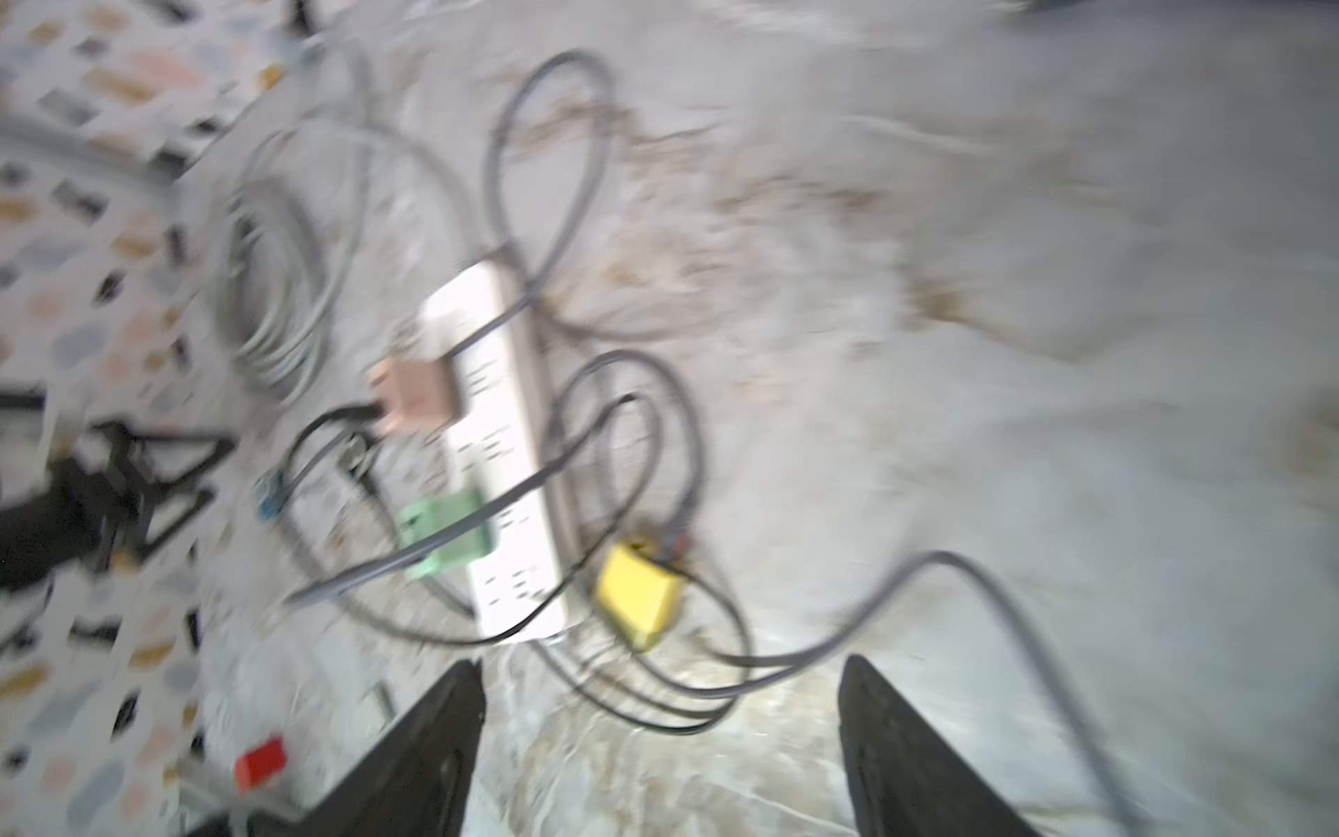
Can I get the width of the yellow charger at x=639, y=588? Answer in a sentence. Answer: A gripper closing on the yellow charger at x=639, y=588 needs an opening of about 0.048 m.
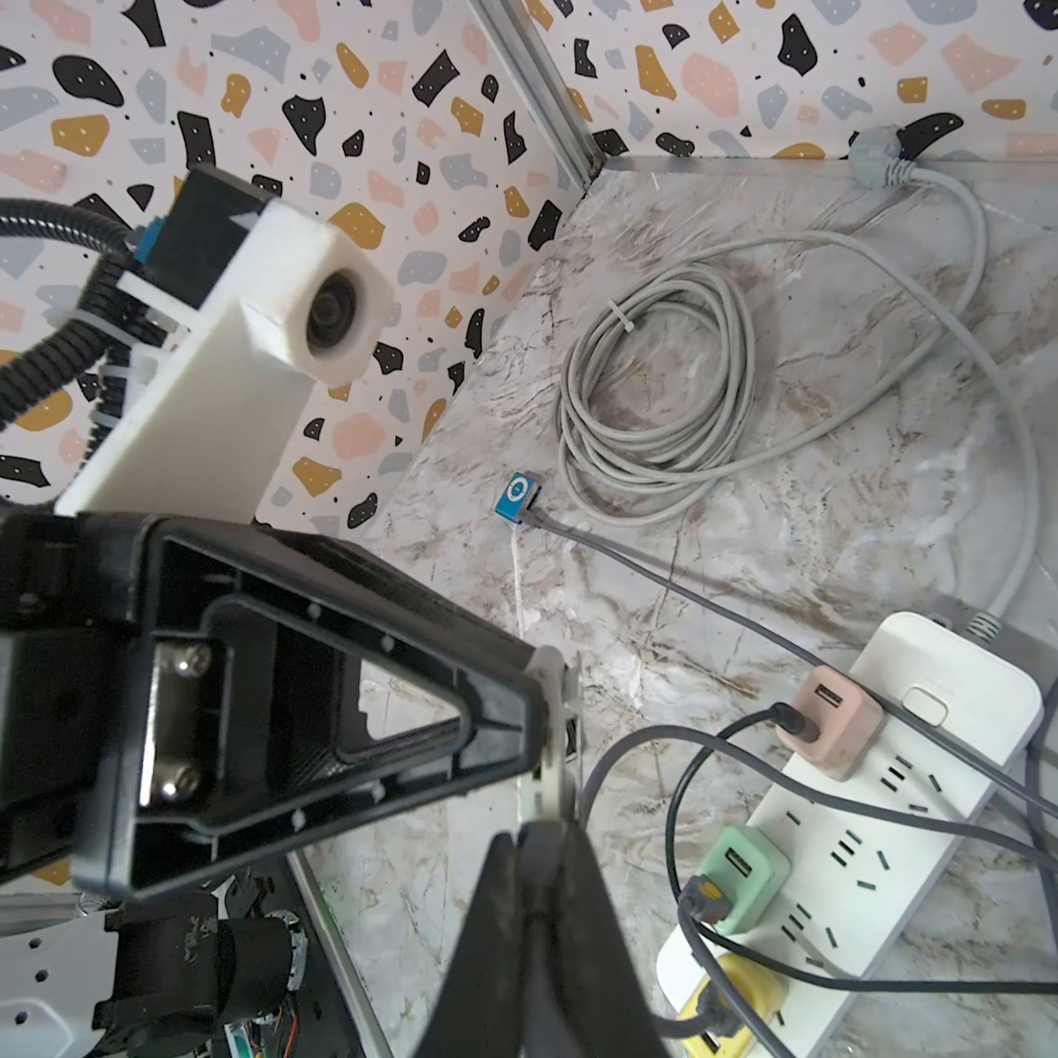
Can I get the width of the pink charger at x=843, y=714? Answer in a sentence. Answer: A gripper closing on the pink charger at x=843, y=714 needs an opening of about 0.040 m.
